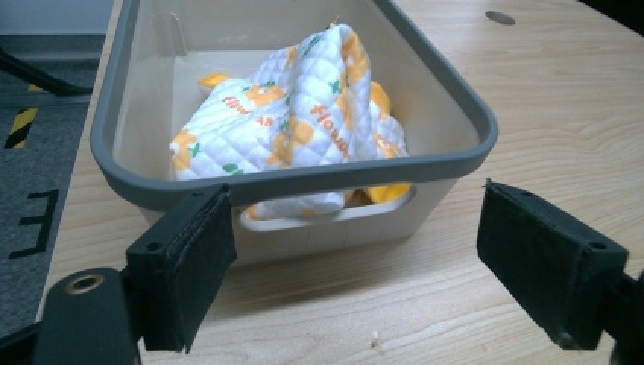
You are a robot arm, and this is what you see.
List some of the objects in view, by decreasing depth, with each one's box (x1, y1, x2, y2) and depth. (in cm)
- white plastic bin: [91, 0, 498, 263]; 28.1 cm
- white floral quilted cloth: [170, 24, 407, 219]; 16.1 cm

